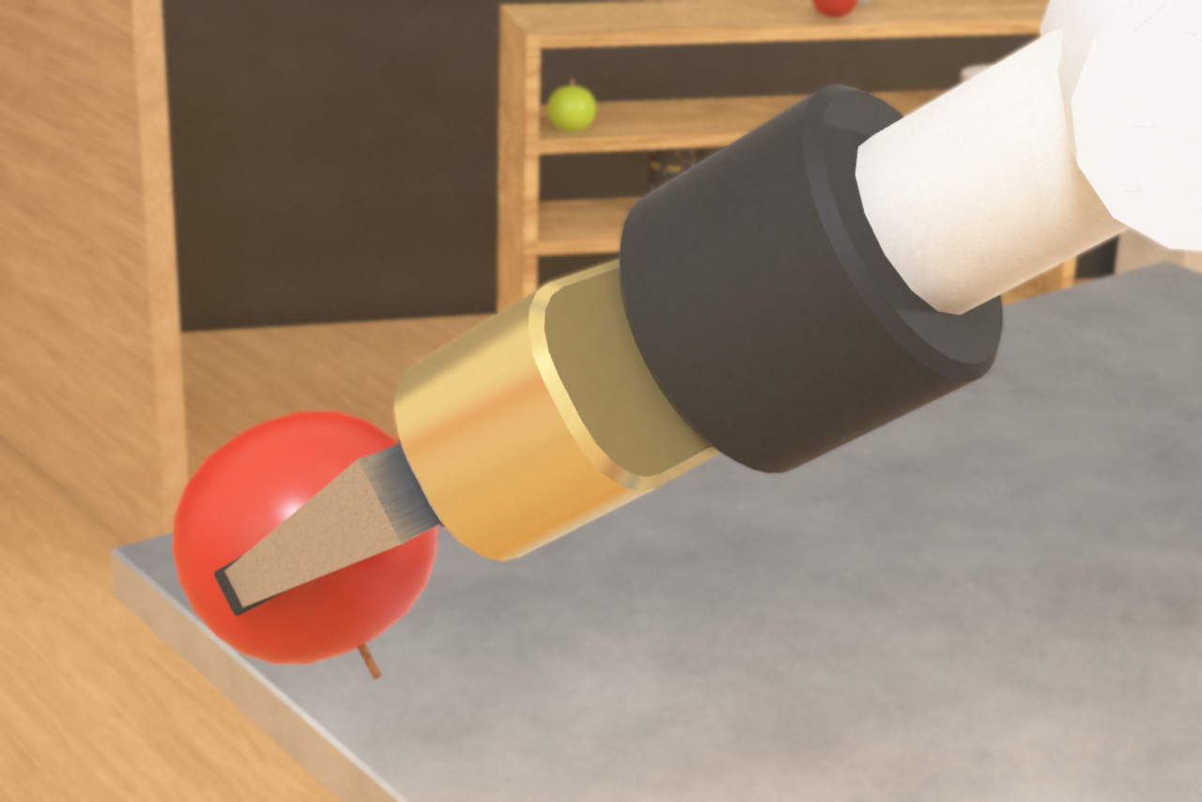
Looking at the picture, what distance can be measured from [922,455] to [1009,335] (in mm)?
218

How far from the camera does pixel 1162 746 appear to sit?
36.26 inches

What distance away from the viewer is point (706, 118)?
2.761 meters

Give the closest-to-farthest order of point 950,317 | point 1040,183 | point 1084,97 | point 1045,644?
point 1084,97 < point 1040,183 < point 950,317 < point 1045,644

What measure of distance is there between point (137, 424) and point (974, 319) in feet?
7.637

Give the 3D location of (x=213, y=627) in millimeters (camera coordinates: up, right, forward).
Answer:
(-61, -103, 556)

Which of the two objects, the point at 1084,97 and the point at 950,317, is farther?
the point at 950,317

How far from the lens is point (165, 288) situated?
2580mm

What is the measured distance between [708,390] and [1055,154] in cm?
9.1

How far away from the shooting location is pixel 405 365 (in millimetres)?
3430

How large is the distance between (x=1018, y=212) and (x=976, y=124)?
0.80 inches

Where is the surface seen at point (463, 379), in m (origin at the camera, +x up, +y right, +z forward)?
(0.005, -0.030, 0.450)

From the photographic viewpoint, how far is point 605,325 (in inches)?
18.07

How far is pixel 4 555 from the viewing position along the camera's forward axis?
9.089ft

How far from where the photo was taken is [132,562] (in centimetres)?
105.6

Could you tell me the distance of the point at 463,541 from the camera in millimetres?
461

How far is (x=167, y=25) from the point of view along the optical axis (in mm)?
3338

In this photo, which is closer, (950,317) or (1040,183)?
(1040,183)

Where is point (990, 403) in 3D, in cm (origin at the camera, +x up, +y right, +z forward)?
(-0.1, 23.9, 128.1)

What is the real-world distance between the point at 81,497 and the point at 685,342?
2.569 metres

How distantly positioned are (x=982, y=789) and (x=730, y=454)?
1.521 ft

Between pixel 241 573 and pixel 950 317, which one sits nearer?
pixel 950 317

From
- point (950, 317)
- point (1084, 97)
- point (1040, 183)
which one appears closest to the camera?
point (1084, 97)
